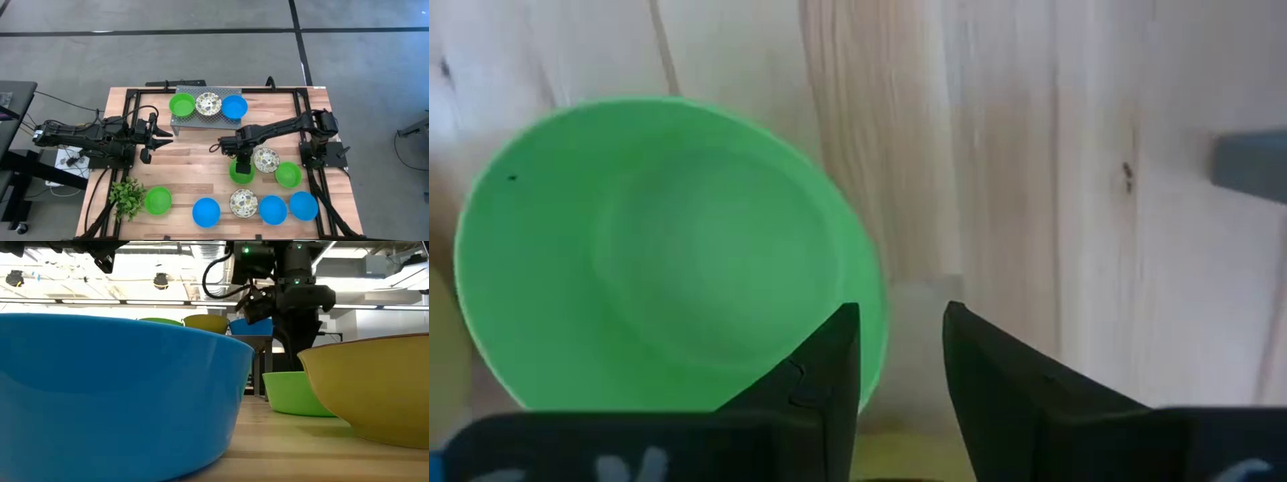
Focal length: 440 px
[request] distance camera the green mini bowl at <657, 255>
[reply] approximately 6.6 in
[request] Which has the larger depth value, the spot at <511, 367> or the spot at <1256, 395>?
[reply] the spot at <1256, 395>
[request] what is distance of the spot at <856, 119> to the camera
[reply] approximately 5.7 in
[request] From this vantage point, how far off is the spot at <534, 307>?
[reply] approximately 5.6 in
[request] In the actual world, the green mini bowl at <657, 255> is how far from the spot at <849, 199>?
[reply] approximately 3.1 in
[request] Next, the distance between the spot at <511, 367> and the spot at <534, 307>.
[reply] approximately 0.8 in
